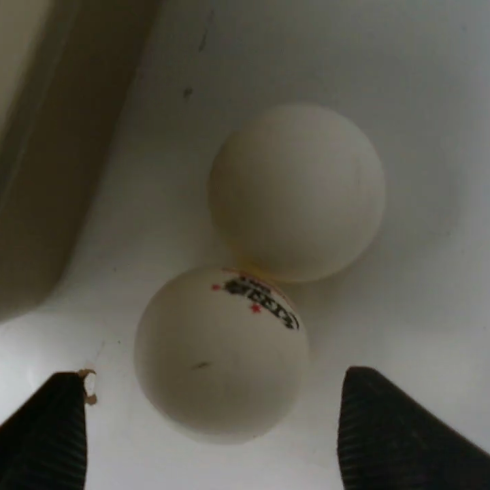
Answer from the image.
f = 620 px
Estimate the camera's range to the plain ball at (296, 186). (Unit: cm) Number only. 13.1
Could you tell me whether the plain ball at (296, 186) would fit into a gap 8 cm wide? Yes
